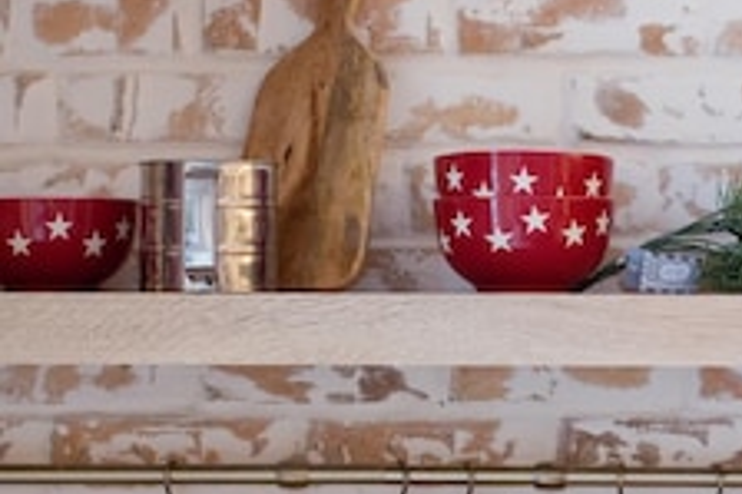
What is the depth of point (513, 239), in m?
1.943
